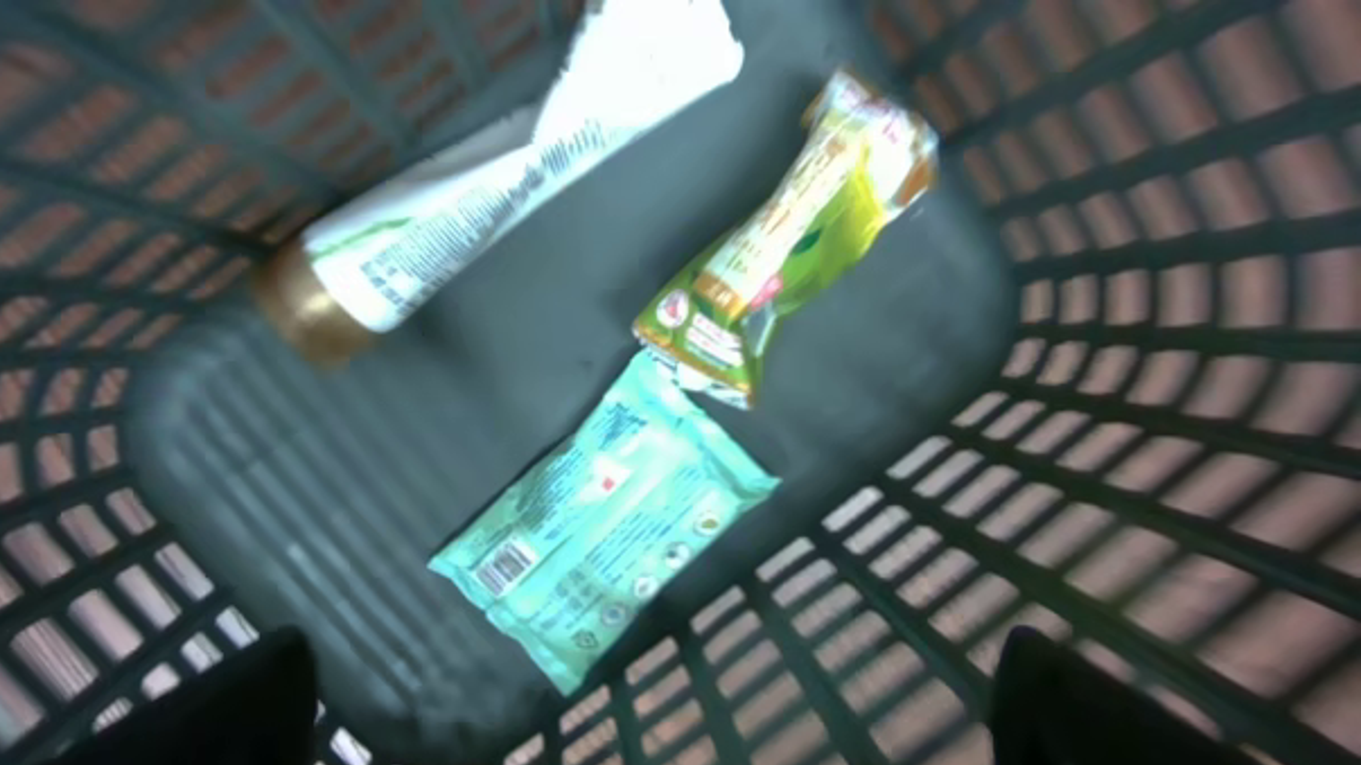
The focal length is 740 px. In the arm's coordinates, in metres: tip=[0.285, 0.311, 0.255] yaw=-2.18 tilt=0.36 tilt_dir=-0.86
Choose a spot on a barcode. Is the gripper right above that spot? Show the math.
Barcode: at (511, 563)
Going straight down, the gripper lands at: (591, 432)
Error right in the image ≈ -0.035 m
Error up in the image ≈ -0.058 m
Image right, in the arm's axes = (cos(yaw), sin(yaw)) = (cos(-2.18), sin(-2.18)) = (-0.572, -0.820)
Image up, in the arm's axes = (-sin(yaw), cos(yaw)) = (0.820, -0.572)
Move = error right * image right + error up * image up = -0.035 * (-0.572, -0.820) + (-0.058) * (0.820, -0.572) = (-0.028, 0.062) m
New position = tip + move = (0.285, 0.311) + (-0.028, 0.062) = (0.257, 0.373) m
Distance to move = sqrt((-0.028)^2 + 0.062^2) = 0.068 m
Lined up (within 0.02 m)? 0.068 >= 0.02, so no
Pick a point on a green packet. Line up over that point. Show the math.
Green packet: at (621, 506)
Going straight down, the gripper lands at: (591, 432)
Error right in the image ≈ 0.013 m
Error up in the image ≈ -0.032 m
Image right, in the arm's axes = (cos(yaw), sin(yaw)) = (cos(-2.18), sin(-2.18)) = (-0.572, -0.820)
Image up, in the arm's axes = (-sin(yaw), cos(yaw)) = (0.820, -0.572)
Move = error right * image right + error up * image up = 0.013 * (-0.572, -0.820) + (-0.032) * (0.820, -0.572) = (-0.034, 0.008) m
New position = tip + move = (0.285, 0.311) + (-0.034, 0.008) = (0.251, 0.319) m
Distance to move = sqrt((-0.034)^2 + 0.008^2) = 0.035 m
Lined up before moving (within 0.02 m)? 0.035 >= 0.02, so no
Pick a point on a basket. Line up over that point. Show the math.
Basket: at (1052, 427)
Going straight down, the gripper lands at: (591, 432)
Error right in the image ≈ 0.171 m
Error up in the image ≈ 0.010 m
Image right, in the arm's axes = (cos(yaw), sin(yaw)) = (cos(-2.18), sin(-2.18)) = (-0.572, -0.820)
Image up, in the arm's axes = (-sin(yaw), cos(yaw)) = (0.820, -0.572)
Move = error right * image right + error up * image up = 0.171 * (-0.572, -0.820) + 0.010 * (0.820, -0.572) = (-0.090, -0.146) m
New position = tip + move = (0.285, 0.311) + (-0.090, -0.146) = (0.195, 0.165) m
Distance to move = sqrt((-0.090)^2 + (-0.146)^2) = 0.172 m
Lined up before moving (within 0.02 m)? 0.172 >= 0.02, so no
